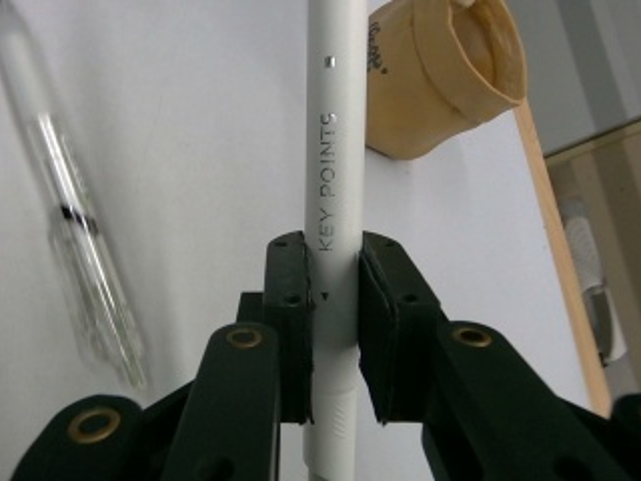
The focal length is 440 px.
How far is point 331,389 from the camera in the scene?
0.09 m

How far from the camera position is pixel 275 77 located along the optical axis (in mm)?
225

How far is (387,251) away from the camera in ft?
0.31

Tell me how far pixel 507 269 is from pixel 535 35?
4.419 feet

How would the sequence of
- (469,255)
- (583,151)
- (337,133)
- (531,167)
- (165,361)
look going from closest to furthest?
(337,133)
(165,361)
(469,255)
(531,167)
(583,151)

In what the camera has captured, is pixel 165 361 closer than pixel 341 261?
No

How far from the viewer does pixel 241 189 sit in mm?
193

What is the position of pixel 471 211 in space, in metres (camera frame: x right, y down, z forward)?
(0.106, -0.021, 0.315)

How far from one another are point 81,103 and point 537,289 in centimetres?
33.4

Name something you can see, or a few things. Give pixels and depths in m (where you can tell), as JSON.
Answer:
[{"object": "clear pen", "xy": [73, 223]}, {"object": "white pen", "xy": [333, 151], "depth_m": 0.089}, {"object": "tan cup", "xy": [443, 83], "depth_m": 0.202}]

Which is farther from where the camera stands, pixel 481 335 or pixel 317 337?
pixel 317 337

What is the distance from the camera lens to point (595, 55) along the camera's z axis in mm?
1272

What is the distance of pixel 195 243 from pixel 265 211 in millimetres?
39

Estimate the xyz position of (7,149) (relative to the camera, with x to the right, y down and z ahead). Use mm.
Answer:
(-103, -30, 136)

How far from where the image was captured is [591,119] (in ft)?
4.25

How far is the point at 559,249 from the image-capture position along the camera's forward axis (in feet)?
1.48

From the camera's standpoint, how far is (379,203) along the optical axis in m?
0.25

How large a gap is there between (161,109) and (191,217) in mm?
48
